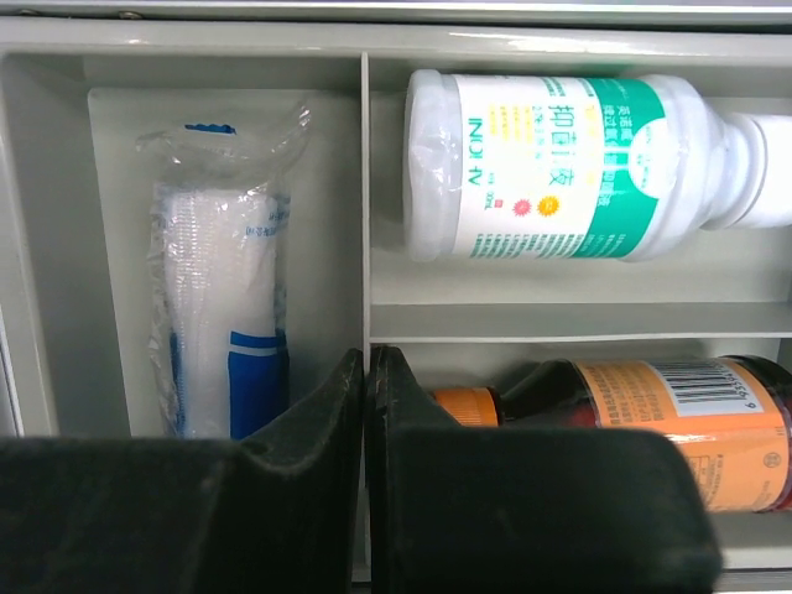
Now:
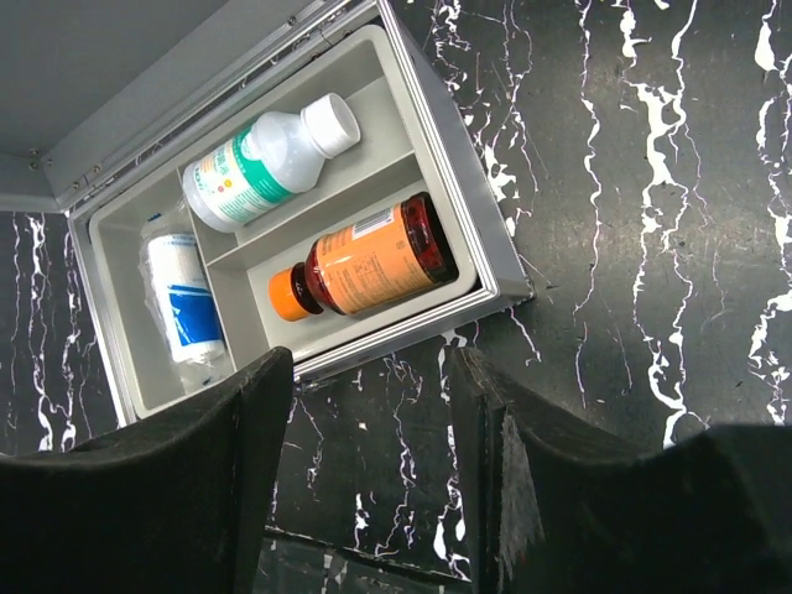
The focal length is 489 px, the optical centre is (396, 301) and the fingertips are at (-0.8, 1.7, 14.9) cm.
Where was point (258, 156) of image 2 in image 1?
[659, 189]
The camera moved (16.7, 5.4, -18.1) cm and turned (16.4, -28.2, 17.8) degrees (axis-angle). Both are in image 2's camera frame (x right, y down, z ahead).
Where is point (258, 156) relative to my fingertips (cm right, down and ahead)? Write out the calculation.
Match in image 1: (659, 189)
Lens distortion: small
With the camera's turn undone = (659, 189) rotated by (-16.4, 28.2, -17.8) degrees = (1027, 155)
Disparity in x = 1027 − 258 = 769 px
Pixels from centre = 1027 − 396 = 631 px
Depth = (focal length × move right − pixels from centre × move ahead) ÷ disparity = (489 × 16.7 − 631 × (-18.1)) ÷ 769 = (8166.3 − (-11421.1)) ÷ 769 = 19587.4 ÷ 769 = 25.5 cm
Right of the camera = (x − centre x) × depth ÷ focal length = (258 − 396) × 25.5 ÷ 489 = -7.2 cm
Down from the camera = (y − centre y) × depth ÷ focal length = (156 − 301) × 25.5 ÷ 489 = -7.6 cm
Offset = (right, down, depth) − fingertips = (-7.2, -7.6, 25.5) − (-0.8, 1.7, 14.9) = (-6.4, -9.3, 10.6) cm
Between the fingers? no
